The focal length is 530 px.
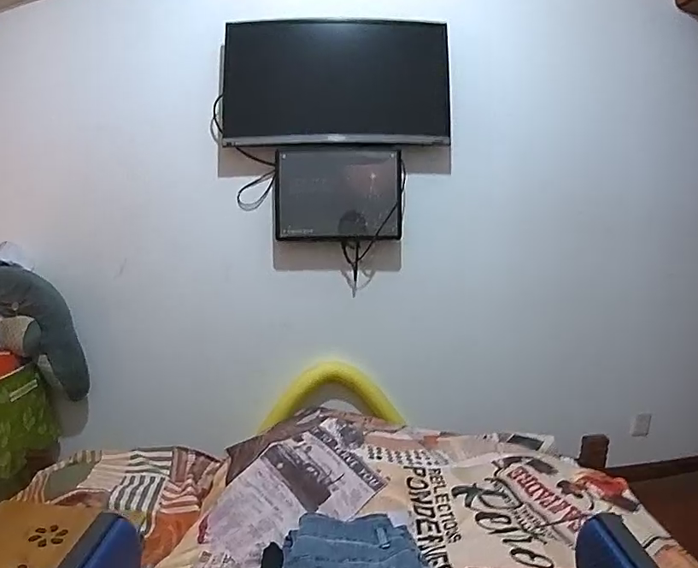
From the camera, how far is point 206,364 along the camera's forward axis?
66.63 inches

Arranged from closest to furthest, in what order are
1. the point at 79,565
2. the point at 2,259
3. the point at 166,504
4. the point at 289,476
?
1. the point at 79,565
2. the point at 289,476
3. the point at 166,504
4. the point at 2,259

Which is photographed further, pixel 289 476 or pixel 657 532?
pixel 289 476

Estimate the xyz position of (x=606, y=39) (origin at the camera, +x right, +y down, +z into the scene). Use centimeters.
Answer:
(97.2, -98.9, 171.5)

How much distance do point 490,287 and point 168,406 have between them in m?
1.167

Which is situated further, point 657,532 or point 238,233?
point 238,233

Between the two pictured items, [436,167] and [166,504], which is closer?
[166,504]

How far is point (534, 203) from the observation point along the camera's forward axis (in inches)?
67.99

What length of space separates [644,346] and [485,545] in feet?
4.894

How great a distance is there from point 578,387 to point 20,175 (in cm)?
217.9

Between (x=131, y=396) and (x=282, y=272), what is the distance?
0.678m

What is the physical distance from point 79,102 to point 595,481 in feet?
6.144

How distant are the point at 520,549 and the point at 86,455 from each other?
0.998 m

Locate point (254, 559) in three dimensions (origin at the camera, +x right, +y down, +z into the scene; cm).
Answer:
(-14.2, 39.7, 68.6)

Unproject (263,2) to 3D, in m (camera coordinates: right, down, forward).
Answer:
(-0.291, -0.983, 1.622)

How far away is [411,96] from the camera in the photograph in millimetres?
1606

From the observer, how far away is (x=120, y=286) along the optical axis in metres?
1.653

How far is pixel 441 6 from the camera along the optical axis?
1.664 meters

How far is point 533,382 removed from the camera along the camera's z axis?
1.773 metres

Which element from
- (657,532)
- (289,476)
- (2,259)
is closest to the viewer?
(657,532)

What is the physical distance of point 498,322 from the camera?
68.74 inches

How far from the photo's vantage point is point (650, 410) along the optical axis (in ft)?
5.974

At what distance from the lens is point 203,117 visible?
1.637 metres
